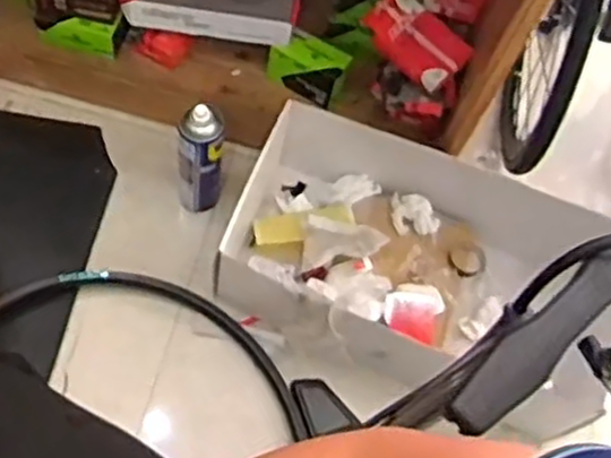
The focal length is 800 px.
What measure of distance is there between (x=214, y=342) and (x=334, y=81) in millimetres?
431

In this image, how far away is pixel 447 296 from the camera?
1191mm

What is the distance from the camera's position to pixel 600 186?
1.533 m

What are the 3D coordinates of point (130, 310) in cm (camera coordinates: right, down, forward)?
(-26.1, 12.0, 117.2)

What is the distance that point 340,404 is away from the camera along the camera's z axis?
1170 millimetres

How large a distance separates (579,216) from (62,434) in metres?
0.853

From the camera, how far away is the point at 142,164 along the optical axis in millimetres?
1292

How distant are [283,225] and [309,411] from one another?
0.274 metres

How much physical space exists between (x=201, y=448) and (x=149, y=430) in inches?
3.13

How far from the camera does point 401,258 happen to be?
48.96 inches

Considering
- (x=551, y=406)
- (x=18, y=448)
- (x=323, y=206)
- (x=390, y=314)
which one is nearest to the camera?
(x=18, y=448)

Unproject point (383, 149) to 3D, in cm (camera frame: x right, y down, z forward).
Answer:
(11.4, -12.2, 122.7)

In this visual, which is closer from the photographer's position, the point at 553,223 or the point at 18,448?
the point at 18,448

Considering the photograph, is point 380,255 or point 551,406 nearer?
point 551,406

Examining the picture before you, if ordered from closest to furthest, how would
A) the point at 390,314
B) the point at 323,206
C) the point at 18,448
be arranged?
1. the point at 18,448
2. the point at 390,314
3. the point at 323,206

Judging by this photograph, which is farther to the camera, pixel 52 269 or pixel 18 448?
pixel 52 269

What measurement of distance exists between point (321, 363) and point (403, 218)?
0.255m

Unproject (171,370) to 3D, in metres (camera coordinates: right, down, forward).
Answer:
(-0.192, 0.199, 1.135)

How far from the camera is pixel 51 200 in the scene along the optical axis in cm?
126.5

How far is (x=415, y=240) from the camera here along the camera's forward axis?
1.247 meters

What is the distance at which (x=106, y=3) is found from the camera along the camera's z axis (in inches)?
46.53

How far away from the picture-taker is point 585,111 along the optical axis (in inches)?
63.09

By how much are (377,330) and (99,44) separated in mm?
603
